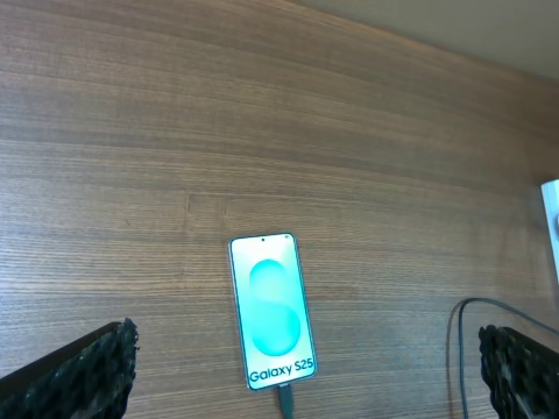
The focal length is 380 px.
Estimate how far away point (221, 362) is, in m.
0.351
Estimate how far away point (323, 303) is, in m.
0.404
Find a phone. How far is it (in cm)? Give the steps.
Position in the image: (263, 255)
Edges: (262, 236), (282, 382)
Apparent size = √((282 - 262)² + (382 - 236)²) = 147 px
True size ≈ 14.2 cm
Depth = focal length × true size / apparent size = 380 × 14.2 / 147 = 36.7 cm
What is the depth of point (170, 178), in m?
0.378
